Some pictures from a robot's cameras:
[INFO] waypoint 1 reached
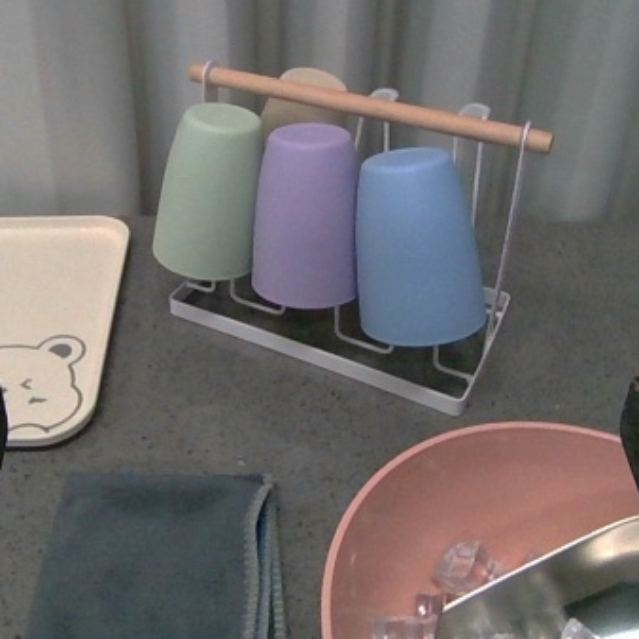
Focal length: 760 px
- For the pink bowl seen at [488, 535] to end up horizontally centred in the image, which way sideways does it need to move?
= left
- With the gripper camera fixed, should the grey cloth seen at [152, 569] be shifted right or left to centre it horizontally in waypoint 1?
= right
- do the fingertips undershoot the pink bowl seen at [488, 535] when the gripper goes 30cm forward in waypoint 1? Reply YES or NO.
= NO.
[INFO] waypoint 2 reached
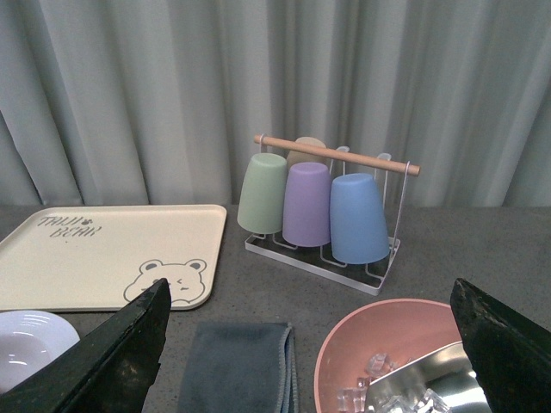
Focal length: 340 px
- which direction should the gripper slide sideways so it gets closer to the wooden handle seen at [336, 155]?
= right
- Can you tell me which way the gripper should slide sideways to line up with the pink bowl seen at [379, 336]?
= right
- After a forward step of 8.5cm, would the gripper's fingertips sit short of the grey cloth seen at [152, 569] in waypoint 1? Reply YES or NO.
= YES.
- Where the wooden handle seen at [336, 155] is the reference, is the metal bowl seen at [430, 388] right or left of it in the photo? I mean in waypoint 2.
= right
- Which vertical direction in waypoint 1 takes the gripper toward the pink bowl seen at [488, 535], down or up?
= down
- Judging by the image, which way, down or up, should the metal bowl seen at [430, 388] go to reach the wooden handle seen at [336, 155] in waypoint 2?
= up
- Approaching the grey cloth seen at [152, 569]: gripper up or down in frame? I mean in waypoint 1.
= down
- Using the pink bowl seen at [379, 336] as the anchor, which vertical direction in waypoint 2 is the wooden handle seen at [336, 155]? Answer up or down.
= up
